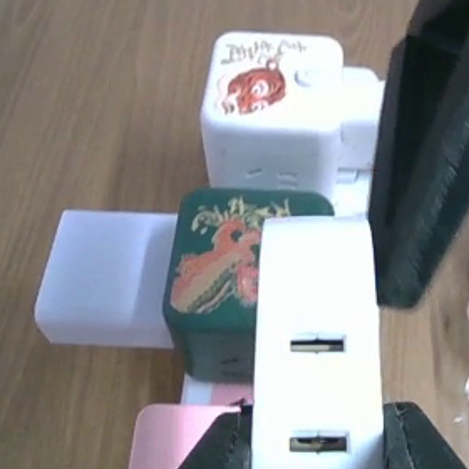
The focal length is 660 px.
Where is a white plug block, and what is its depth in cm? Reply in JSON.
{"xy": [108, 267], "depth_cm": 24.7}
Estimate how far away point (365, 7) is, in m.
0.436
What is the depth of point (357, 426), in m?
0.082
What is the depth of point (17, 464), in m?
0.266
